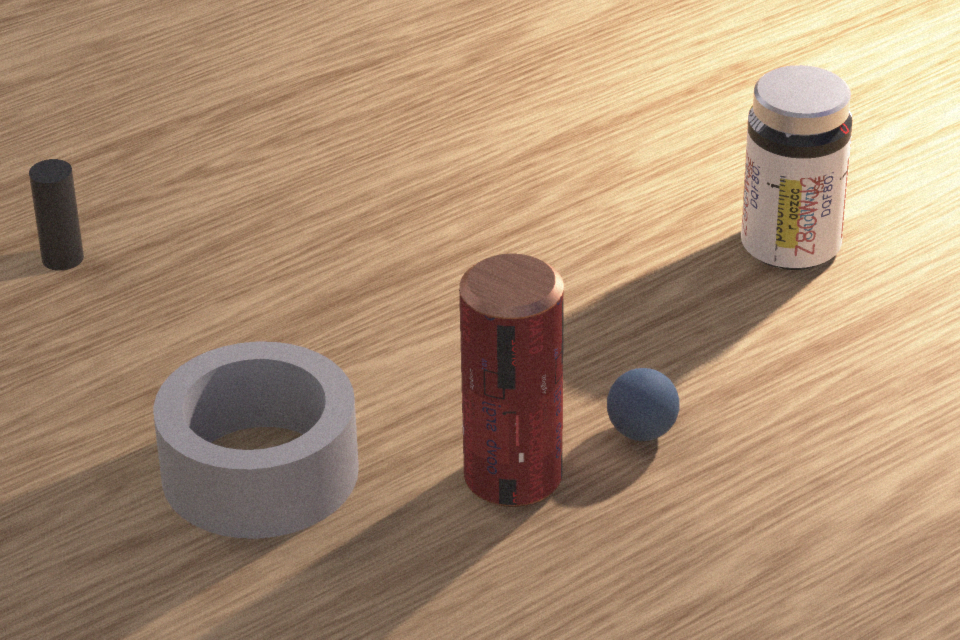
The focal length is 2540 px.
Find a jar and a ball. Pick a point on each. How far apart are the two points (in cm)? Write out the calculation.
Jar: at (796, 167), depth ≈ 146.5 cm
Ball: at (643, 404), depth ≈ 136.9 cm
Offset in the image plane ≈ 16.3 cm
Depth offset = 146.5 - 136.9 = 9.6 cm
Distance = √(offset in the image plane² + depth offset²) = √(16.3² + 9.6²) = 18.9 cm
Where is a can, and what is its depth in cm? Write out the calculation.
Position in the image: (512, 379)
Edges: (511, 254), (511, 506)
Size in pixels = 506 - 254 = 252 px
Real size ≈ 13.9 cm
Depth = focal length × real size / size in pixels = 2540 × 13.9 / 252 = 140.1 cm
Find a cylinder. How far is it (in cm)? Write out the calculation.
Position in the image: (56, 214)
Edges: (48, 159), (64, 269)
Size in pixels = √((64 - 48)² + (269 - 159)²) = 111 px
Real size ≈ 6.8 cm
Depth = focal length × real size / size in pixels = 2540 × 6.8 / 111 = 155.6 cm
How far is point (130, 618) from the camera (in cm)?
129.1
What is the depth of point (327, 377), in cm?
136.6
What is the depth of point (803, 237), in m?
1.495
